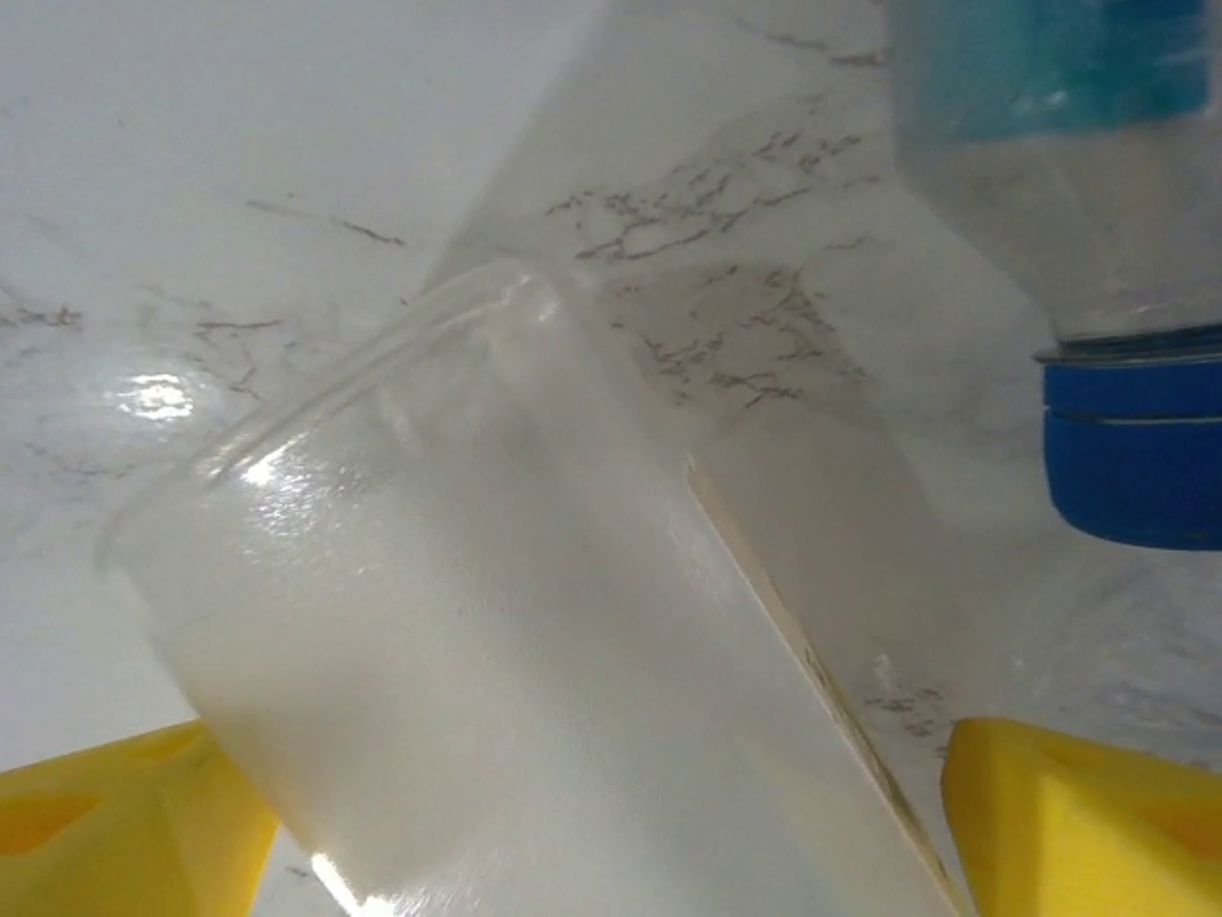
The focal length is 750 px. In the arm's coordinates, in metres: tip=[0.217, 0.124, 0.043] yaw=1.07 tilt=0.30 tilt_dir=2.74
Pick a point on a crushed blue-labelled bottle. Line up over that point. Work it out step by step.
Crushed blue-labelled bottle: at (1058, 123)
Going straight down, the gripper lands at: (615, 754)
Error right in the picture: about 0.065 m
Error up in the picture: about 0.085 m
Picture right, in the arm's axes = (cos(yaw), sin(yaw)) = (cos(1.07), sin(1.07)) = (0.480, 0.877)
Picture up, in the arm's axes = (-sin(yaw), cos(yaw)) = (-0.877, 0.480)
Move = error right * picture right + error up * picture up = 0.065 * (0.480, 0.877) + 0.085 * (-0.877, 0.480) = (-0.043, 0.098) m
New position = tip + move = (0.217, 0.124) + (-0.043, 0.098) = (0.174, 0.222) m
Distance to move = sqrt((-0.043)^2 + 0.098^2) = 0.107 m
Lined up already (within 0.02 m)? 0.107 >= 0.02, so no
